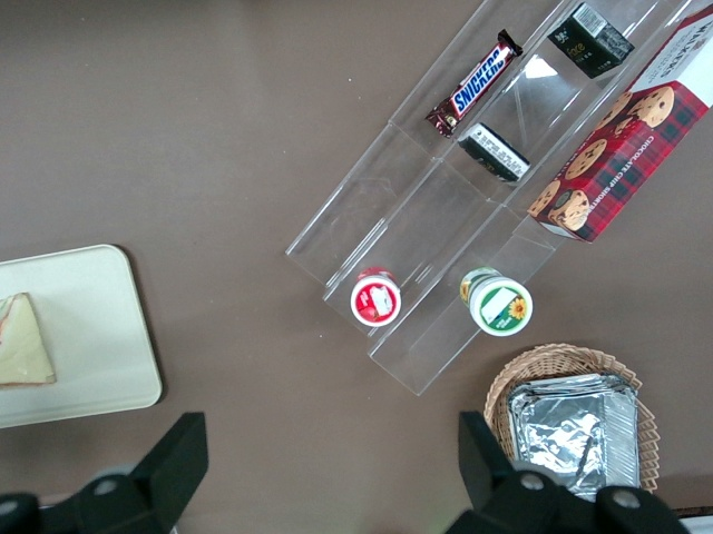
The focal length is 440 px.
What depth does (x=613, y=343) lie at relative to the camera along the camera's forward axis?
0.635 m

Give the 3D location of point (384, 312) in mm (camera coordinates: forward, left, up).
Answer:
(436, -21, -48)

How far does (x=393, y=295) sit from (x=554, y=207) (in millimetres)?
178

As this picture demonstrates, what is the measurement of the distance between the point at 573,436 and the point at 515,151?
404 millimetres

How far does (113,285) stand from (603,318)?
706 millimetres

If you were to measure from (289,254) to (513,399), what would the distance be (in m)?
0.370

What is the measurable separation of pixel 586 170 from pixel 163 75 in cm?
53.3

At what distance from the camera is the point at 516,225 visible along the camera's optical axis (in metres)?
0.543

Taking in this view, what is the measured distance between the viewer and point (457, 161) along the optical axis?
599 mm

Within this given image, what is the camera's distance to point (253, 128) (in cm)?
60.0

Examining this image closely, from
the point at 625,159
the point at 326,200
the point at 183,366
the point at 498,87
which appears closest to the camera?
the point at 625,159

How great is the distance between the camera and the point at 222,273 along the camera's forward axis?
25.24 inches

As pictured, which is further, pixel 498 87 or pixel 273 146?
pixel 273 146

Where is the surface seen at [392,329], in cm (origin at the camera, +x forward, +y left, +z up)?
(59.4, -3.9, -8.9)

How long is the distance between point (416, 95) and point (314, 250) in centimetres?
25.0

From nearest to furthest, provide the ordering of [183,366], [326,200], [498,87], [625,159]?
[625,159], [498,87], [326,200], [183,366]

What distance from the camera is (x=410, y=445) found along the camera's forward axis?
26.54 inches

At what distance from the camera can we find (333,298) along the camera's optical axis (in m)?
0.621

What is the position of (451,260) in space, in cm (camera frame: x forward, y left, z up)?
(59.9, -12.0, 0.4)

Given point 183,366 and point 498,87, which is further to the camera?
point 183,366

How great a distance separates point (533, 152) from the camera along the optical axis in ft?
1.921

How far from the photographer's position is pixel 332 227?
622 mm

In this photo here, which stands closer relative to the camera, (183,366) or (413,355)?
(413,355)
